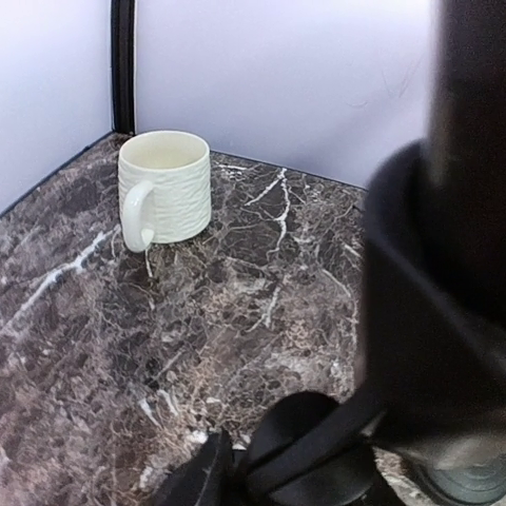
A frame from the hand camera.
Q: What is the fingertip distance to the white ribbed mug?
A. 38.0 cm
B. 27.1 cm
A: B. 27.1 cm
